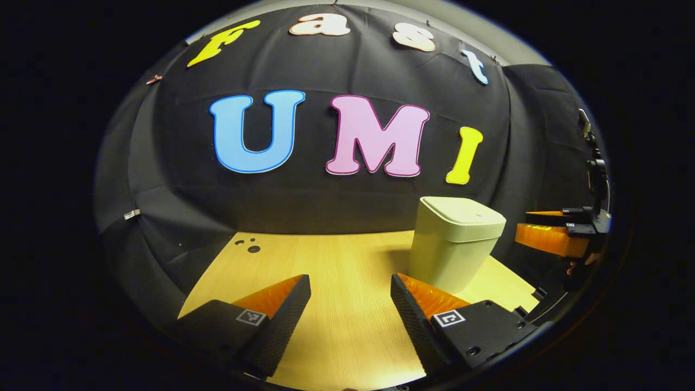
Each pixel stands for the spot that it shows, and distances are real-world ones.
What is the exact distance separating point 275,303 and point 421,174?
637 mm

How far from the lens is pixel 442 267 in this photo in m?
0.336

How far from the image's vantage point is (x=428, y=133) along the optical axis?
0.544 m

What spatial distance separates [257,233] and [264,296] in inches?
26.63

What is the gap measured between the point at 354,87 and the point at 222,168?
0.530 m

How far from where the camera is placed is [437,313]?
72mm

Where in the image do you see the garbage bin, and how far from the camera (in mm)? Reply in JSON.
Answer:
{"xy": [454, 241], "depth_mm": 303}

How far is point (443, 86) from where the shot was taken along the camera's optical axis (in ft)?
1.541

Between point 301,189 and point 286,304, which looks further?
point 301,189

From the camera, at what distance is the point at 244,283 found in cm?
39.6

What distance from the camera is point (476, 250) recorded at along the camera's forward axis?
311 mm

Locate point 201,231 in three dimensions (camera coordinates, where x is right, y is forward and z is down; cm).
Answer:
(-62.5, 52.9, 14.8)

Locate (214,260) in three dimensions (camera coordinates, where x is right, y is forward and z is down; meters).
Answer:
(-0.491, 0.461, 0.253)

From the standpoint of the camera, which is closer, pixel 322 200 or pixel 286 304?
pixel 286 304

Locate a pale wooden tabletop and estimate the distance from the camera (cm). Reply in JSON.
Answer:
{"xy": [336, 266], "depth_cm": 53.7}

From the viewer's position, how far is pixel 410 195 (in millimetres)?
645

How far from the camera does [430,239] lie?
14.89 inches

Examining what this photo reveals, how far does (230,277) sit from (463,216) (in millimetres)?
668

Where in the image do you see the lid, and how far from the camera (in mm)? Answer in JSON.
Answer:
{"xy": [461, 212], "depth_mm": 342}

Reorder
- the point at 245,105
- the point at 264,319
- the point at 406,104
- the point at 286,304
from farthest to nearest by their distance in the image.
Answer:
the point at 406,104 > the point at 245,105 > the point at 286,304 > the point at 264,319
